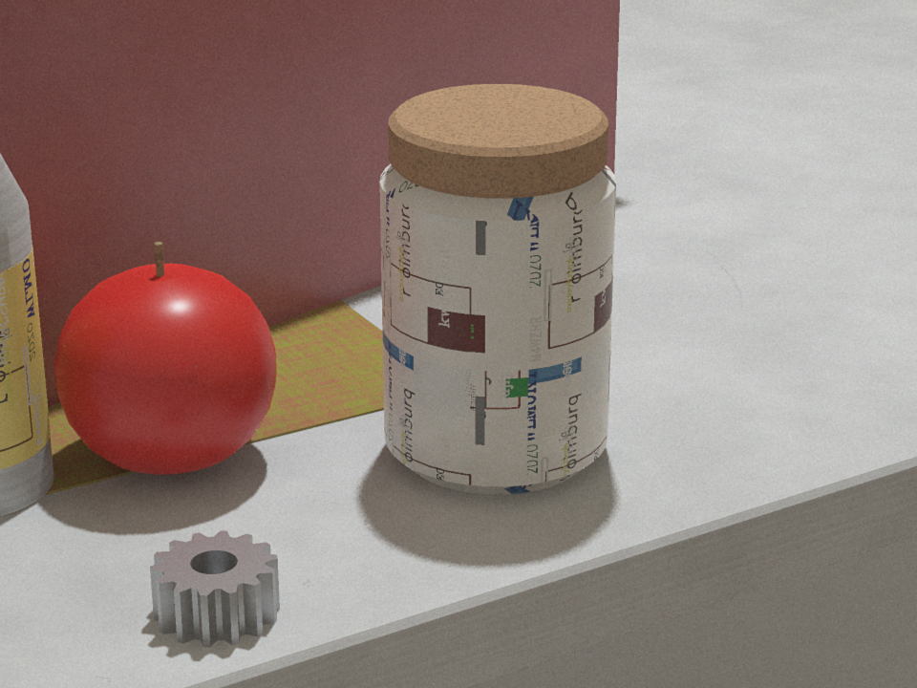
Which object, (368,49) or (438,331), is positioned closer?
(438,331)

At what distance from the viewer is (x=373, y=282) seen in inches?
29.57

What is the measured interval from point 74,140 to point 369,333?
0.133 meters

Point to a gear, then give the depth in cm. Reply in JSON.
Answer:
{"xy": [215, 588], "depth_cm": 52.9}

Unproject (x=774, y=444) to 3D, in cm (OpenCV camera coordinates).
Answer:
(10.0, 3.2, 63.8)

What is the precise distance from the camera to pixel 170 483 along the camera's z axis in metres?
0.615

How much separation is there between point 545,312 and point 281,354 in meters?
0.147

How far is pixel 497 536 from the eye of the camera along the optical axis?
58.5 centimetres

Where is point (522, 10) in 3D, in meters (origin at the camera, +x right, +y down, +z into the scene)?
(0.024, -0.126, 0.765)

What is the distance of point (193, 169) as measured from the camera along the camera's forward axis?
0.674 meters

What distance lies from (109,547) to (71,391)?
0.048 m

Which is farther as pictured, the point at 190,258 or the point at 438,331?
the point at 190,258

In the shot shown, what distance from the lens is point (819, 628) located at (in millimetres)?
2043

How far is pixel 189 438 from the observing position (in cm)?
59.0

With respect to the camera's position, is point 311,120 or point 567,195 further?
point 311,120

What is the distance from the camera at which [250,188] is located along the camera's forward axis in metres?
0.695

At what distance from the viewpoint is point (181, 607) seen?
52.9 centimetres

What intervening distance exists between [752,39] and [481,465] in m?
0.525
